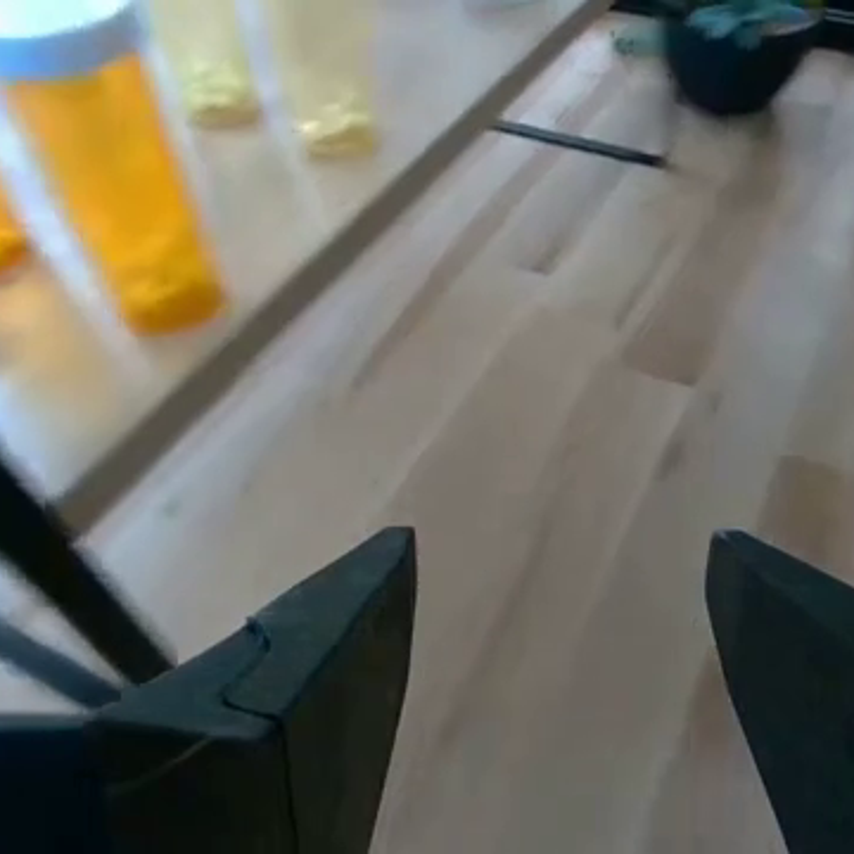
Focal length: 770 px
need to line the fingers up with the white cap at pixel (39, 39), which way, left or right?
left

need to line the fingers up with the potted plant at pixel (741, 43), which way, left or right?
right

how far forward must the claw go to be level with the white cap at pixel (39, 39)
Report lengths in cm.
4.8 centimeters

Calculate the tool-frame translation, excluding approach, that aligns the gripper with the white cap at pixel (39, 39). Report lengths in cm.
9.0 centimeters left, 7.4 centimeters up

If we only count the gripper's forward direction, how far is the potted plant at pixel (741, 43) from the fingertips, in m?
0.399 meters

